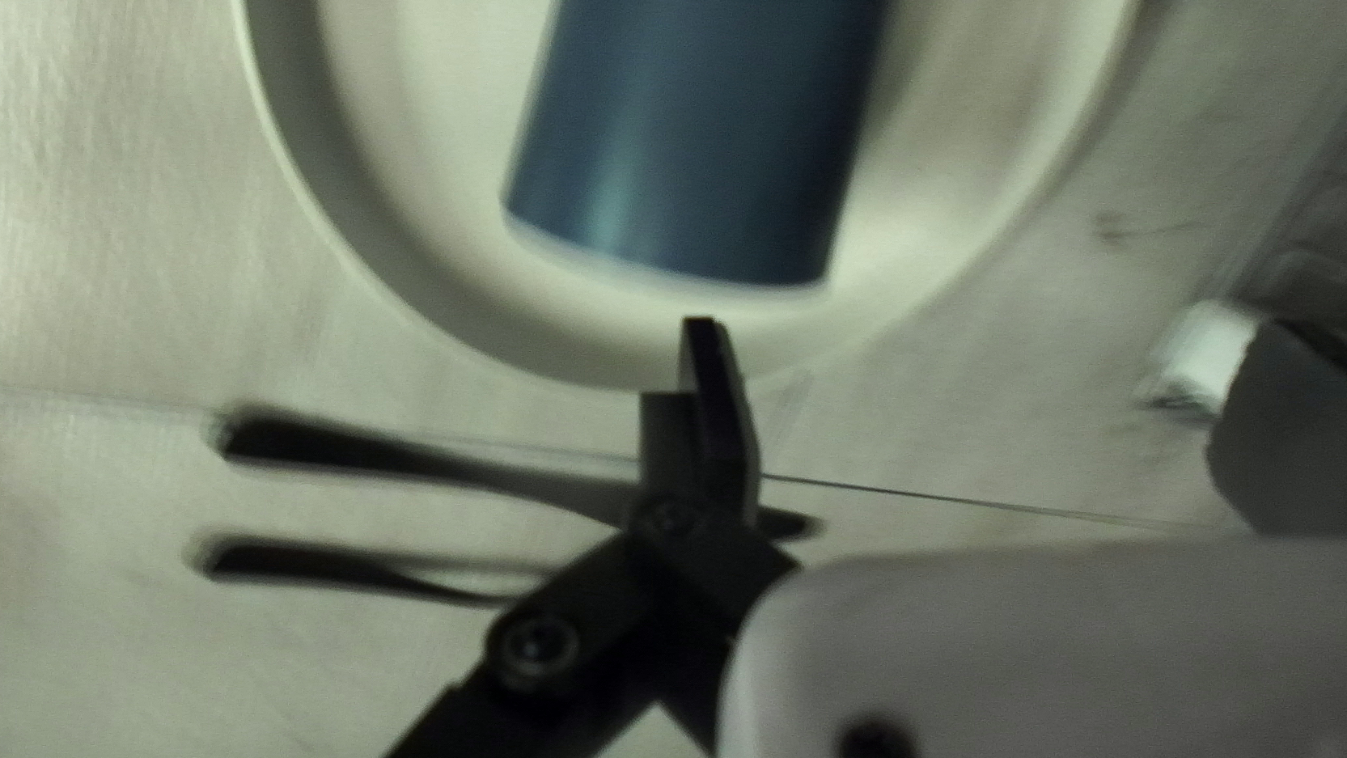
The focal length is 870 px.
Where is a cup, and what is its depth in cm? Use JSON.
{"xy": [700, 100], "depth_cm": 20.6}
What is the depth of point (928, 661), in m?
0.073
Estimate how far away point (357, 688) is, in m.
0.360
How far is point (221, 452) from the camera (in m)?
0.289
